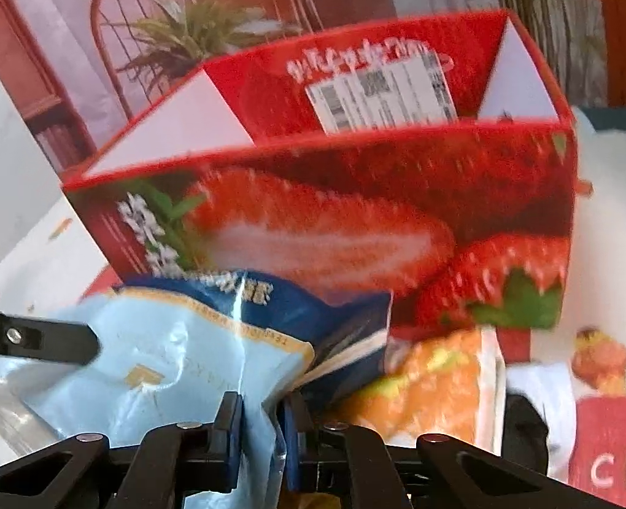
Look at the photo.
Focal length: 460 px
<question>What's the depth to the spot at pixel (242, 290)?</question>
<answer>about 0.160 meters</answer>
<question>What's the depth to the spot at pixel (465, 244)?</question>
<answer>about 0.216 meters</answer>
<question>What's the depth to the spot at pixel (604, 17)?</question>
<answer>about 0.438 meters</answer>
<question>What's the depth to the spot at pixel (170, 54)?</question>
<answer>about 0.689 meters</answer>
<question>What's the depth to the spot at pixel (475, 110)?</question>
<answer>about 0.383 meters</answer>
<question>What's the depth to the spot at pixel (599, 230)?</question>
<answer>about 0.284 meters</answer>
